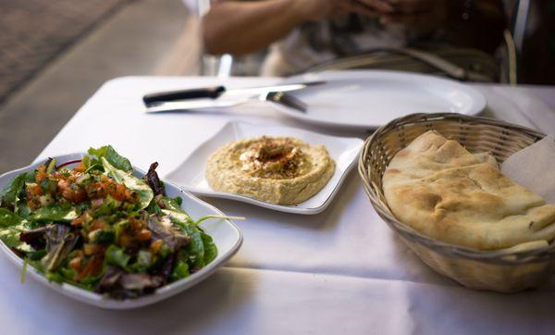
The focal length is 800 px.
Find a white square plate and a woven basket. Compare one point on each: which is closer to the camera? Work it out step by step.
White square plate: at (251, 130), depth ≈ 85.3 cm
Woven basket: at (438, 252), depth ≈ 60.9 cm
Comparison: 60.9 < 85.3
Closer to the camera: woven basket
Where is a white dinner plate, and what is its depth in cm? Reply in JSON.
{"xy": [379, 98], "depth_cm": 93.8}
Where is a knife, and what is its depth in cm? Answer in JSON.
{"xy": [220, 92], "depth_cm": 93.5}
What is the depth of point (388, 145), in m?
0.745
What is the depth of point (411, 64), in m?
1.086
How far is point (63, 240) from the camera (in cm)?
63.2
